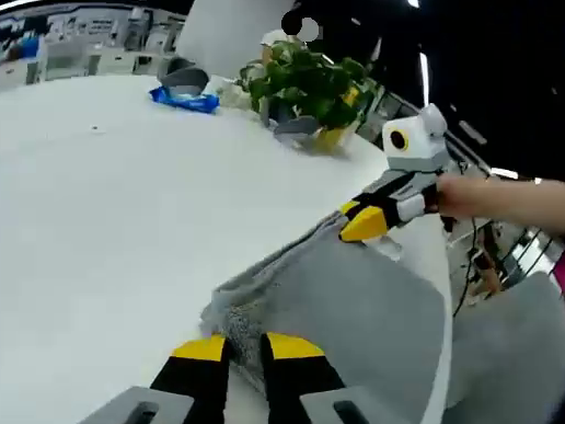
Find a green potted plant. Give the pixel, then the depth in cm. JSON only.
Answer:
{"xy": [306, 81], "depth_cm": 53.9}

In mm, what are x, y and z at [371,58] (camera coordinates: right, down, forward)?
(786, -1289, 1529)

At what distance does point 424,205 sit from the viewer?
20.9cm

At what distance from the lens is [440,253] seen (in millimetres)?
445

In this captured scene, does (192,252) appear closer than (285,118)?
Yes

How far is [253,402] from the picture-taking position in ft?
0.333

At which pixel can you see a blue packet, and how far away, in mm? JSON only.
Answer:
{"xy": [186, 103], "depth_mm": 470}

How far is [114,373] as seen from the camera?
7.9cm

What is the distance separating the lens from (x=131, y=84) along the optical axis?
538mm

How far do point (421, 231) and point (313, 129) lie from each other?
0.356 meters

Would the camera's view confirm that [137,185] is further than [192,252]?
Yes

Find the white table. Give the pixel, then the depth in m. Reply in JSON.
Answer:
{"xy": [78, 214], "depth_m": 0.145}

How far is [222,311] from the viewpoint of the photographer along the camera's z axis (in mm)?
118

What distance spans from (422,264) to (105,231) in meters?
0.449

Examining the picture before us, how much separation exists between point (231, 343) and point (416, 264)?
34.7 centimetres

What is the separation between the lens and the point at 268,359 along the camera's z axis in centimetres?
8.2

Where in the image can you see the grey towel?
(352,302)

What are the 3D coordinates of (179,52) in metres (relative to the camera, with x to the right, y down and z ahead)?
(-1.520, -2.581, 2.744)

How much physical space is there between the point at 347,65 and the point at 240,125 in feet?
1.198

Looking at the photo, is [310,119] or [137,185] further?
[310,119]

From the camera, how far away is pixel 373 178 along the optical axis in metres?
0.665
